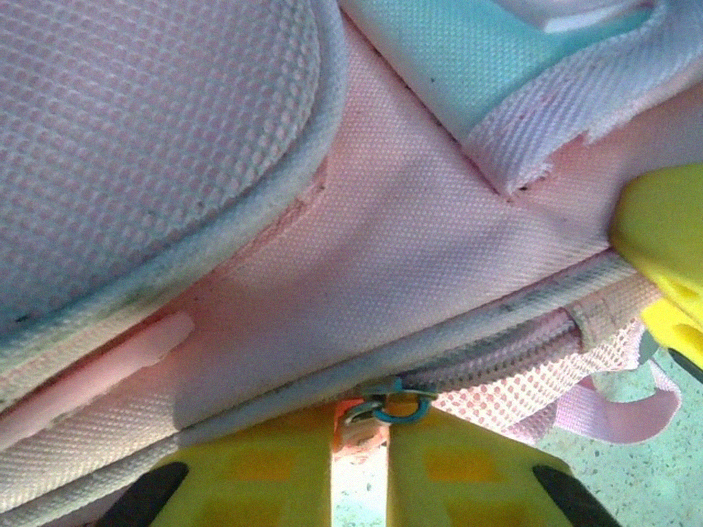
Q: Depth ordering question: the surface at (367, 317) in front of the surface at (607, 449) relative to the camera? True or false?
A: True.
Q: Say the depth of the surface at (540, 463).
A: Roughly 6.3 centimetres.
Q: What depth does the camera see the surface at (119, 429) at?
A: Roughly 7.1 centimetres.
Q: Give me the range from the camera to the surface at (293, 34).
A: Roughly 6.5 centimetres.
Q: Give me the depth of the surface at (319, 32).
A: Roughly 6.7 centimetres.
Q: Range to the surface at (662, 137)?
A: Roughly 7.7 centimetres.
